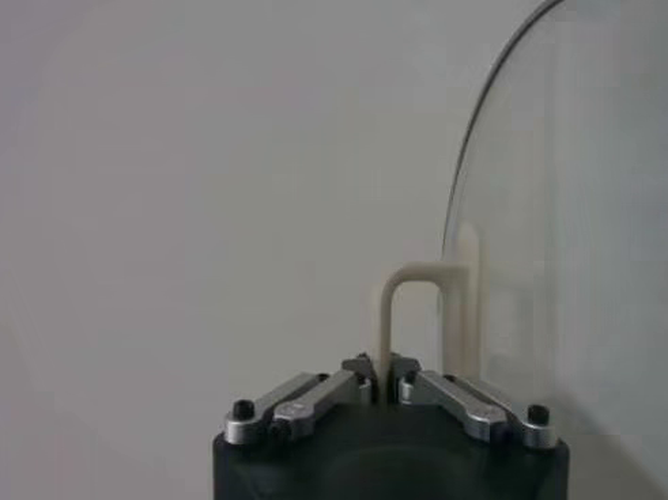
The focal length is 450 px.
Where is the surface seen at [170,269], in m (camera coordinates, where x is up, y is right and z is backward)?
(-0.024, -0.198, -0.559)

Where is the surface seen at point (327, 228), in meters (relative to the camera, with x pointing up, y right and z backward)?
(0.024, -0.007, -0.525)

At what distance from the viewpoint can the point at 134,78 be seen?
55.9 centimetres

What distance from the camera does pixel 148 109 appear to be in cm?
55.7

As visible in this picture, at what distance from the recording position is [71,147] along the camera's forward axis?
577 mm

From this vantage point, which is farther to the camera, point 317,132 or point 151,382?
point 151,382

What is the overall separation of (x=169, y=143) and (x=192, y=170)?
0.04m

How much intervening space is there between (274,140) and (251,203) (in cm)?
7.8

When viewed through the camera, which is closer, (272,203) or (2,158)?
(272,203)

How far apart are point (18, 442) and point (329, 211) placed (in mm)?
505

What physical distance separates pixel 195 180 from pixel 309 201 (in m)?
0.14

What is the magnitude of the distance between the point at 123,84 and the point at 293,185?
24.9cm

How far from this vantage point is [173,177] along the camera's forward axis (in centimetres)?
55.4

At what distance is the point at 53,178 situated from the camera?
0.58m

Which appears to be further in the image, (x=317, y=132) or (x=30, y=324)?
(x=30, y=324)

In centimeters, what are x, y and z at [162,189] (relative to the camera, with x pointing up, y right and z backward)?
(7.3, -20.8, -55.7)

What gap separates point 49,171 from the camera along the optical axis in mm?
582

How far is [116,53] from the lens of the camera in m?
0.57

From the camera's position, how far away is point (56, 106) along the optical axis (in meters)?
0.58

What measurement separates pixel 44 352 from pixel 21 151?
0.26 meters

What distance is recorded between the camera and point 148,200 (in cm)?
56.1
